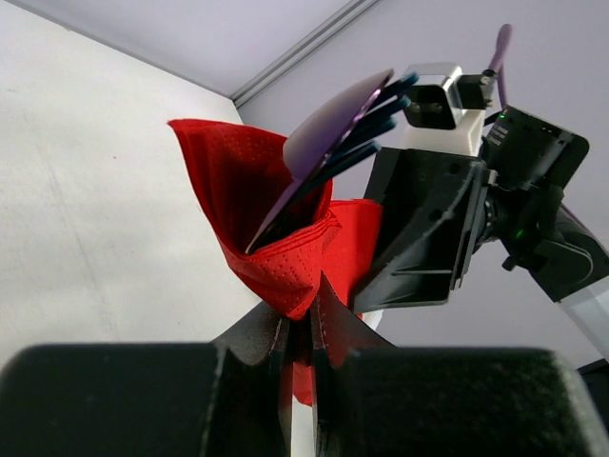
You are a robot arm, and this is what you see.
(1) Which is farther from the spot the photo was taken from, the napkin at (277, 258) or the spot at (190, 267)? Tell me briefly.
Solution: Farther: the spot at (190, 267)
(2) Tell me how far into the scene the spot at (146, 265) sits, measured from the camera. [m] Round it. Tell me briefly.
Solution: Roughly 0.45 meters from the viewpoint.
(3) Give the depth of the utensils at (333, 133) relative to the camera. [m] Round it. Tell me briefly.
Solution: Its depth is about 0.09 meters.
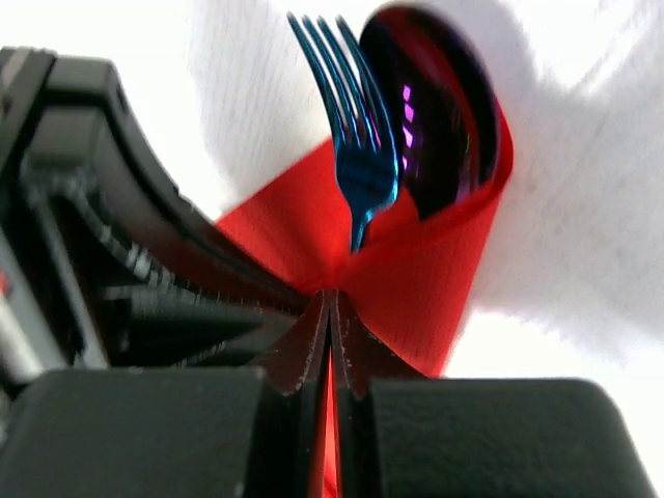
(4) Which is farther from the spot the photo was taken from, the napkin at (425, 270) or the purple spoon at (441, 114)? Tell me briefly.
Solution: Farther: the napkin
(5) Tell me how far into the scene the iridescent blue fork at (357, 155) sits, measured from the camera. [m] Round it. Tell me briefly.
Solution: Roughly 0.13 meters from the viewpoint.
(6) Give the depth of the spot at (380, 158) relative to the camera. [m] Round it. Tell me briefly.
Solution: Its depth is about 0.13 meters.
